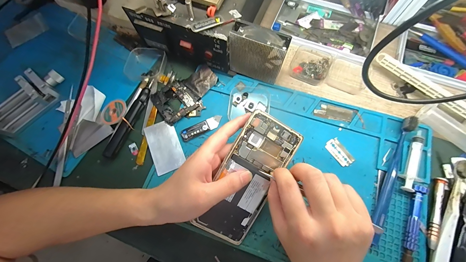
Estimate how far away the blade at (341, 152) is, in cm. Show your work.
Edge pixels: (328, 140), (350, 165)
Real span parallel to the image plane ≈ 4.8 cm
Span in pixels = sqrt((350 - 328)^2 + (165 - 140)^2) = 33 px
Focal length ≈ 200 px
Distance = focal length * real span / span in pixels = 200 * 4.8 / 33 = 29.1 cm
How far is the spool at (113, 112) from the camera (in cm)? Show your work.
Edge pixels: (101, 113), (125, 112)
Real span parallel to the image plane ≈ 3.9 cm
Span in pixels = sqrt((125 - 101)^2 + (113 - 112)^2) = 24 px
Distance = focal length * real span / span in pixels = 200 * 3.9 / 24 = 32.5 cm
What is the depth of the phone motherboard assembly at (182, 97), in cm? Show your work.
Edge pixels: (162, 117), (200, 97)
Real span parallel to the image plane ≈ 7.1 cm
Span in pixels = sqrt((200 - 162)^2 + (117 - 97)^2) = 43 px
Distance = focal length * real span / span in pixels = 200 * 7.1 / 43 = 33.0 cm
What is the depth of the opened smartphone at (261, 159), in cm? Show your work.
Edge pixels: (280, 121), (213, 234)
Real span parallel to the image plane ≈ 16.5 cm
Span in pixels = sqrt((280 - 213)^2 + (234 - 121)^2) = 131 px
Distance = focal length * real span / span in pixels = 200 * 16.5 / 131 = 25.2 cm
